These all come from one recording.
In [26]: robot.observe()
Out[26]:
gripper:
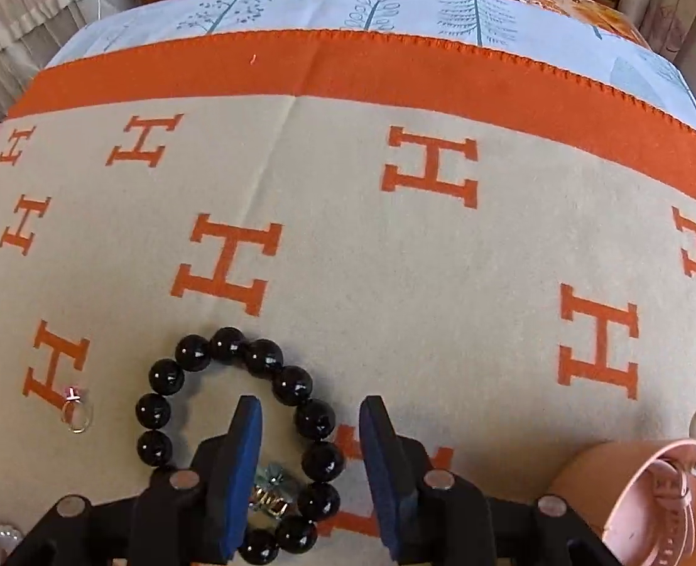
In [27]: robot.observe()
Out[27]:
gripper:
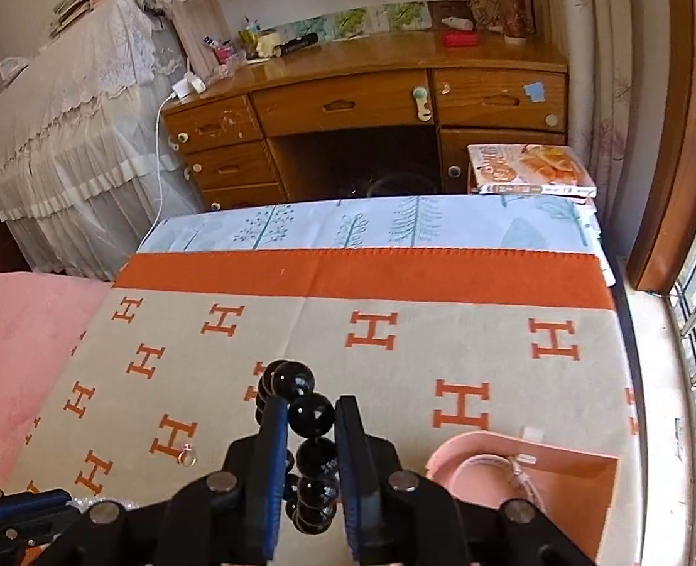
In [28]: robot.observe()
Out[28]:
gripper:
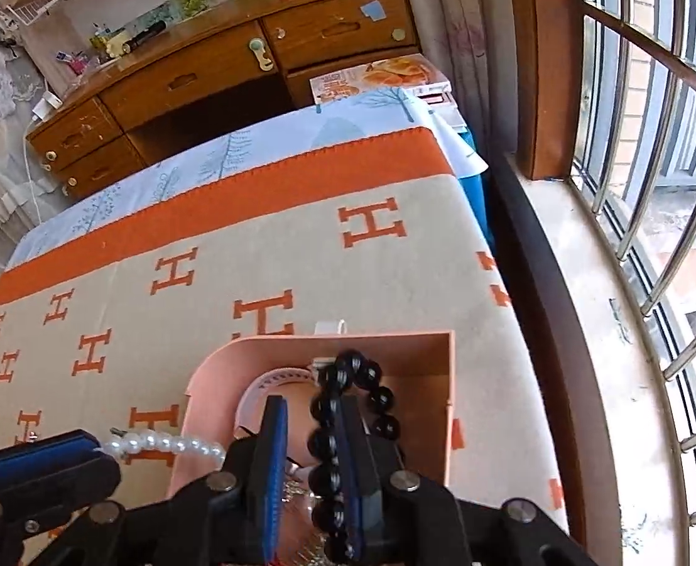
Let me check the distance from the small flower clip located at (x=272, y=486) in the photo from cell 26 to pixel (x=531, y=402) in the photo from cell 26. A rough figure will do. The small flower clip located at (x=272, y=486) in the photo from cell 26 and pixel (x=531, y=402) in the photo from cell 26 sit about 11 cm from each other.
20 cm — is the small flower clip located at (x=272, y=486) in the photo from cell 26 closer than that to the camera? Yes.
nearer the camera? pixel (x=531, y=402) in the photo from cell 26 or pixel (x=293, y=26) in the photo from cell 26 When pixel (x=531, y=402) in the photo from cell 26 and pixel (x=293, y=26) in the photo from cell 26 are compared by distance to the camera, the closer is pixel (x=531, y=402) in the photo from cell 26.
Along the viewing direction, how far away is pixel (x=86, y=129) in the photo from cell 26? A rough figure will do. The z-distance from the camera to pixel (x=86, y=129) in the photo from cell 26 is 22 cm.
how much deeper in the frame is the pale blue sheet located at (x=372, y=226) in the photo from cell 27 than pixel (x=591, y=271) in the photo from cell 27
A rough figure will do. Along the optical axis, the pale blue sheet located at (x=372, y=226) in the photo from cell 27 is offset behind pixel (x=591, y=271) in the photo from cell 27 by 13 cm.
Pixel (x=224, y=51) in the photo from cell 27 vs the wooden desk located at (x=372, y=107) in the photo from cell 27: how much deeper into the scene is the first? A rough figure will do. From the camera, pixel (x=224, y=51) in the photo from cell 27 is more distant than the wooden desk located at (x=372, y=107) in the photo from cell 27 by 31 cm.
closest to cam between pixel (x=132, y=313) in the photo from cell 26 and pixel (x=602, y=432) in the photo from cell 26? Of pixel (x=132, y=313) in the photo from cell 26 and pixel (x=602, y=432) in the photo from cell 26, nearest the camera position is pixel (x=602, y=432) in the photo from cell 26.
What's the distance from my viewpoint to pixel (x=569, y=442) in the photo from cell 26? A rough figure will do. Pixel (x=569, y=442) in the photo from cell 26 appears at a camera distance of 13 cm.
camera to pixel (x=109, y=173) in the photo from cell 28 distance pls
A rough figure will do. Pixel (x=109, y=173) in the photo from cell 28 sits 102 cm from the camera.
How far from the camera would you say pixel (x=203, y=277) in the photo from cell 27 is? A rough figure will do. Pixel (x=203, y=277) in the photo from cell 27 lies at roughly 48 cm from the camera.
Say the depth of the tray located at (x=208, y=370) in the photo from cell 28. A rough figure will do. The tray located at (x=208, y=370) in the photo from cell 28 lies at roughly 19 cm from the camera.
